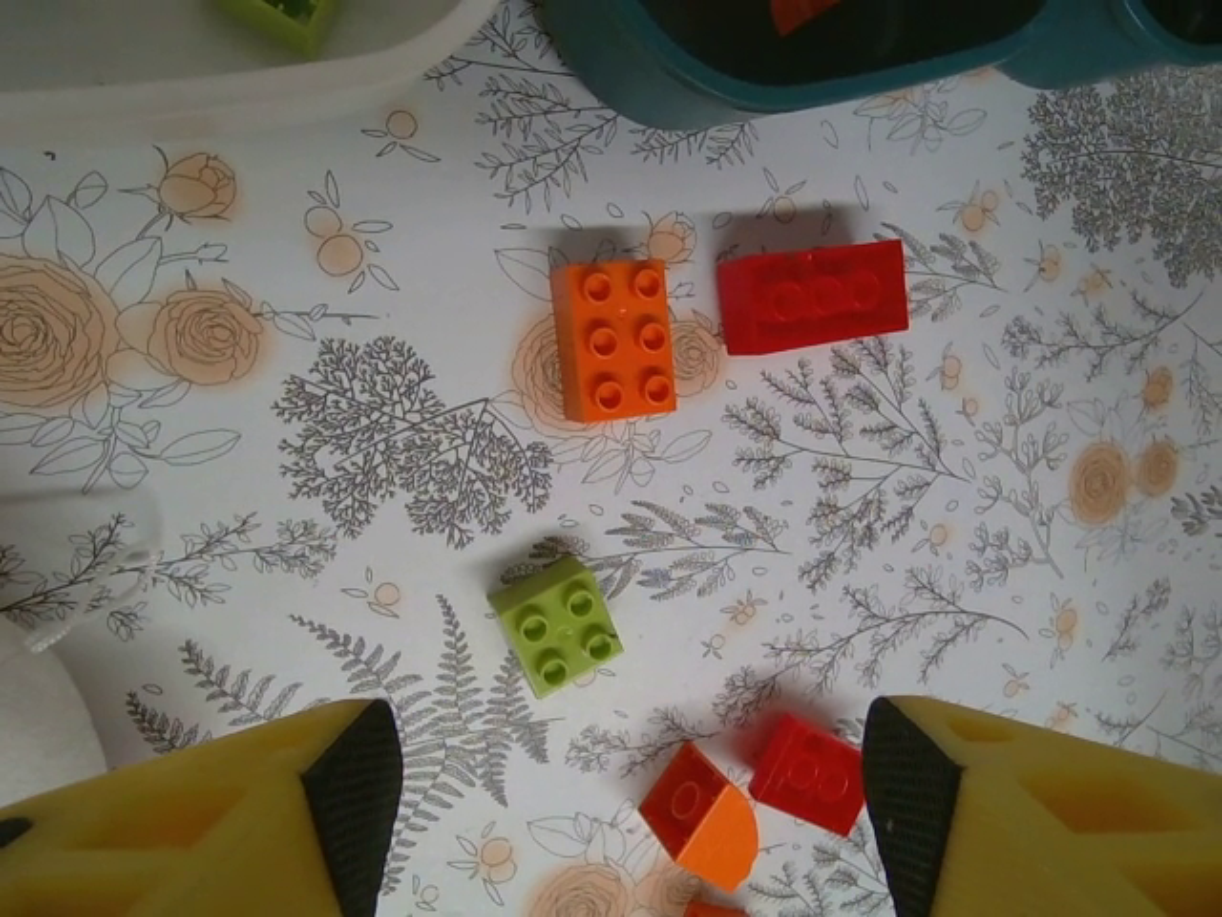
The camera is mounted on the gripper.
(1) To crop the light green lego near (562, 635) out of the photo while keeping the orange brick near (608, 304), which edge should you trim from: top or bottom?
Solution: bottom
(2) Treating the image as a 2D array with row 0 at the bottom, is the light green lego near (562, 635) in a higher-numbered row than the orange brick near (608, 304)?
Solution: no
